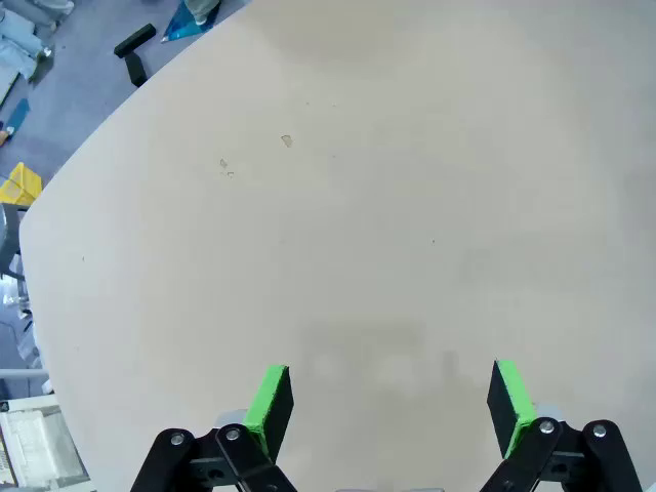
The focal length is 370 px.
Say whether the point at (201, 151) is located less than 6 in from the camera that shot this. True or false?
False
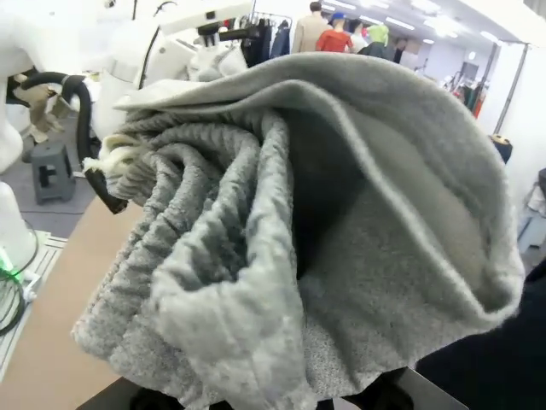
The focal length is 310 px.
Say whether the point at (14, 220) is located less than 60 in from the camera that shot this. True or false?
True
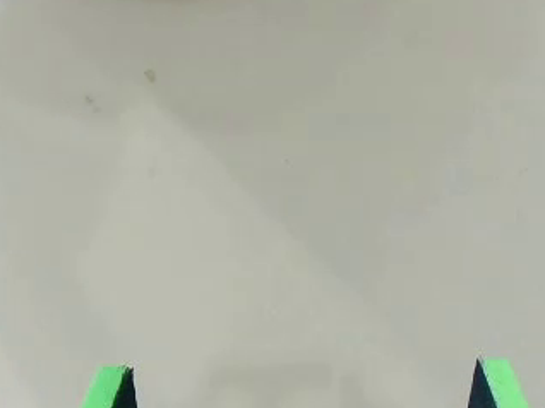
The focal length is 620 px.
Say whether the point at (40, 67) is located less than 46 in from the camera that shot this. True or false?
True
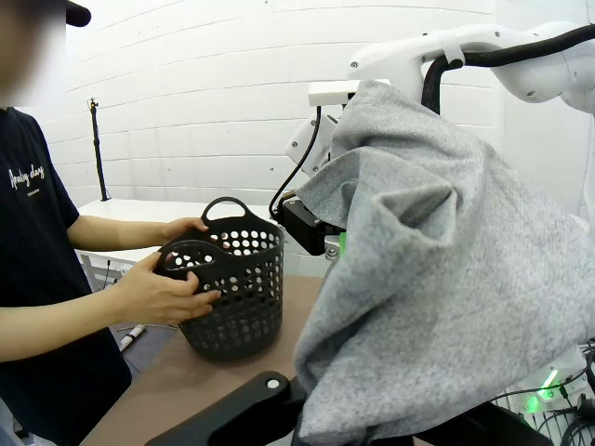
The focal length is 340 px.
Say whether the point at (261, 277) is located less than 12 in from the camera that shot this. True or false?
False
